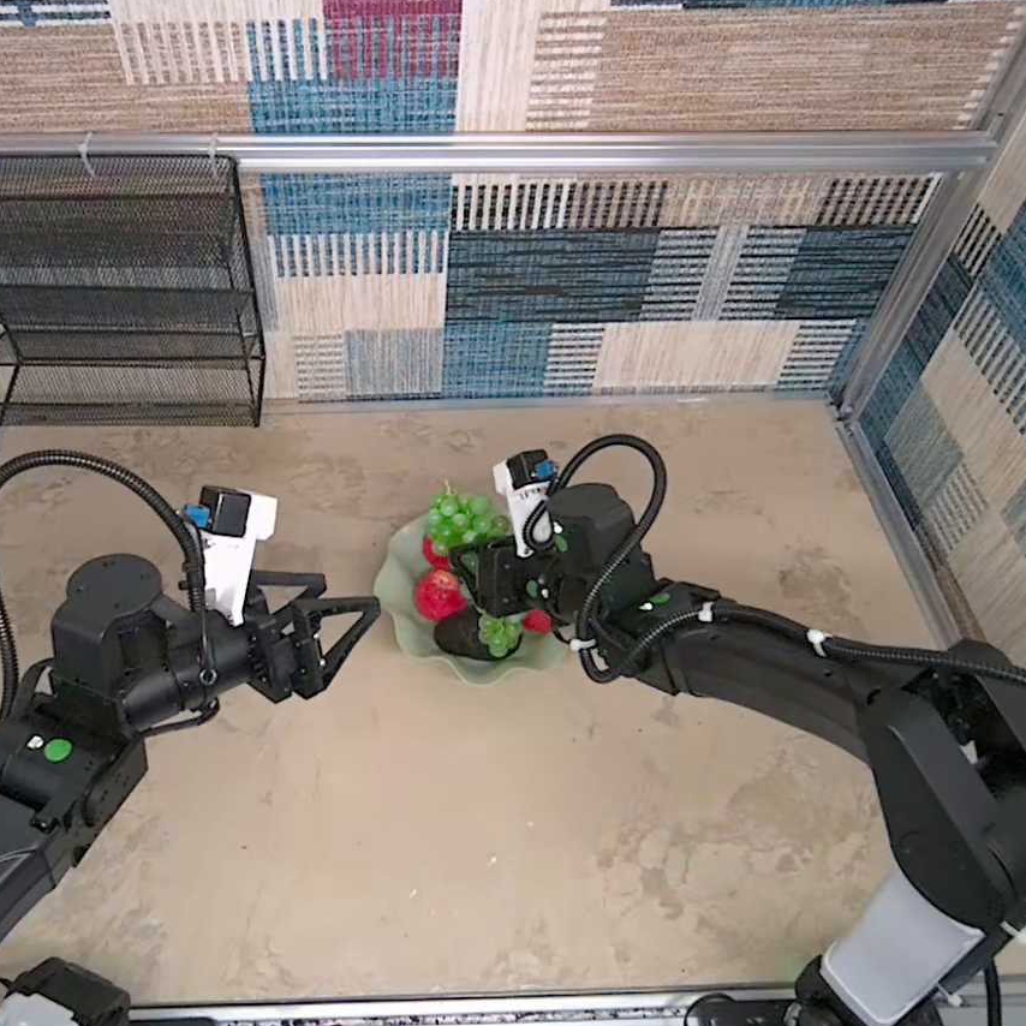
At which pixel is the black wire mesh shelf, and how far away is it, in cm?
(59, 288), 112.5 cm
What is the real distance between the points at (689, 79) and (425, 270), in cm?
35.5
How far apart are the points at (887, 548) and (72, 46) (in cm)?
104.9
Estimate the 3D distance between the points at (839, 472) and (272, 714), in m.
0.78
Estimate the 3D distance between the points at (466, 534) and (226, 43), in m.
0.53
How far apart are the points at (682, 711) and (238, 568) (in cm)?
55.7
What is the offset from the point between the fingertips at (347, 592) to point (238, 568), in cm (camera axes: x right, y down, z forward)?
-7.2, -2.5, -8.0
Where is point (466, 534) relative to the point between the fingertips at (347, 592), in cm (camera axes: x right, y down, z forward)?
10.9, -3.8, 18.3
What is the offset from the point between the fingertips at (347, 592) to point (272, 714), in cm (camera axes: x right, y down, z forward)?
-8.8, 15.2, 24.1
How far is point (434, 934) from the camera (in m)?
0.82
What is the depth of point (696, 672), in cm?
64.7
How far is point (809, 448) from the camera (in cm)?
118.9
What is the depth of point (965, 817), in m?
0.47
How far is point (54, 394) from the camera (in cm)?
124.5
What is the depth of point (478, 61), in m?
0.91
